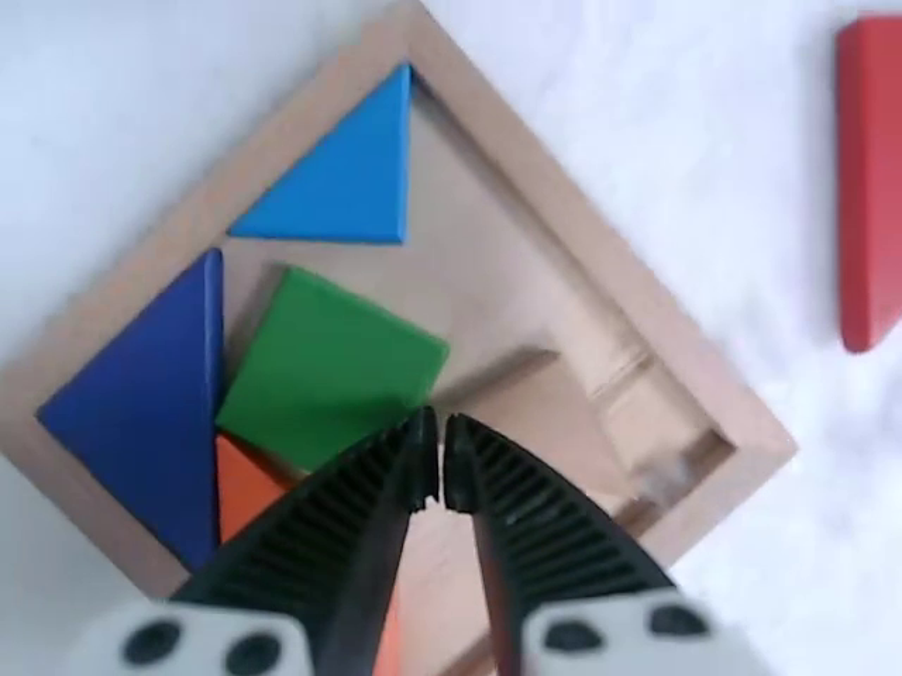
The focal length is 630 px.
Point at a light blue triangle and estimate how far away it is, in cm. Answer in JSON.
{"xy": [343, 193], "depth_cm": 12.6}
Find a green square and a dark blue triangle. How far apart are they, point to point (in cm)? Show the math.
Green square: at (336, 369), depth ≈ 12.9 cm
Dark blue triangle: at (136, 411), depth ≈ 12.7 cm
Offset in the image plane ≈ 4.0 cm
Depth offset = 12.9 - 12.7 = 0.2 cm
Total distance = √(offset in the image plane² + depth offset²) = √(4.0² + 0.2²) = 4.0 cm
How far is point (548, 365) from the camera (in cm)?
13.5
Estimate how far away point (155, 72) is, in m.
0.124
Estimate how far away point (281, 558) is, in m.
0.087
